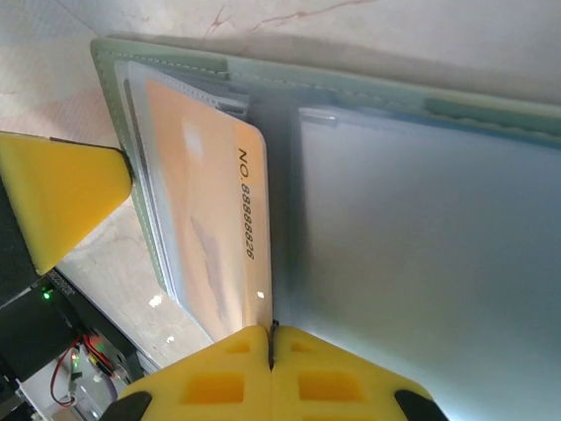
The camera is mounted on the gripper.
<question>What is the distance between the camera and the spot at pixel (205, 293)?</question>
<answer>Approximately 131 millimetres.</answer>
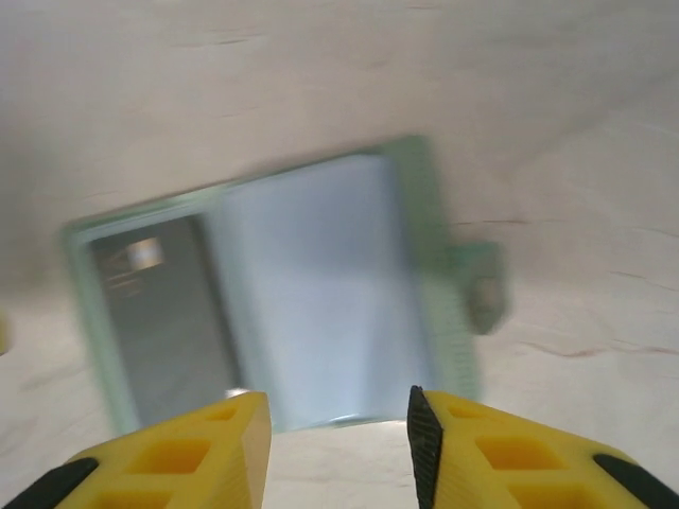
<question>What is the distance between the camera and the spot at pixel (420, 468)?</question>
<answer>Approximately 84 millimetres.</answer>
